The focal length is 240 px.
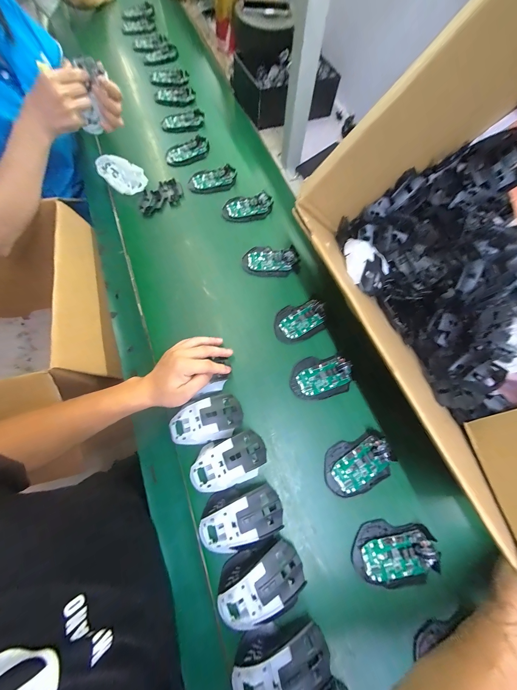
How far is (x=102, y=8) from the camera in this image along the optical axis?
85.8cm

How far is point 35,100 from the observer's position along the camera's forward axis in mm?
387

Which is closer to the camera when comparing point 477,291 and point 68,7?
point 477,291

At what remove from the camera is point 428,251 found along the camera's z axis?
41.1 centimetres

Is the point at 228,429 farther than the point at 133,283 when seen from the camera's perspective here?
No

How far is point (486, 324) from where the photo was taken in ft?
1.09

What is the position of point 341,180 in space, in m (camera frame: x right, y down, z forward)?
(0.123, -0.245, 0.365)

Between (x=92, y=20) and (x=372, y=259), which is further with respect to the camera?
(x=92, y=20)

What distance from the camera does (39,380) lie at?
352 millimetres

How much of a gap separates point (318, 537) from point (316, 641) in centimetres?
10.0

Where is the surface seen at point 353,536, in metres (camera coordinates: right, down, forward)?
(0.135, 0.272, 0.347)

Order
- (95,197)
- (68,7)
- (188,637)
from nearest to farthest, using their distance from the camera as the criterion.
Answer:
(188,637) < (95,197) < (68,7)

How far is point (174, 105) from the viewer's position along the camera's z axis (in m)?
0.69

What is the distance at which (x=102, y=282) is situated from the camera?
0.48 meters

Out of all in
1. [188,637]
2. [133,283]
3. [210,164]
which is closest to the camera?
[188,637]

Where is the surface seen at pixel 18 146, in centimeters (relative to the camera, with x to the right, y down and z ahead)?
(-39.4, -32.5, 40.2)

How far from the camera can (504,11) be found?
9.56 inches

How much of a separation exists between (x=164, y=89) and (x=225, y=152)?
12.54 inches

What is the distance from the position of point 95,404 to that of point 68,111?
488mm

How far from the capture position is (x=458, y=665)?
0.23 meters

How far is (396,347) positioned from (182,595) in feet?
1.50

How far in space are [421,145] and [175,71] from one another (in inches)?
31.43

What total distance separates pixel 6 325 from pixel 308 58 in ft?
3.30
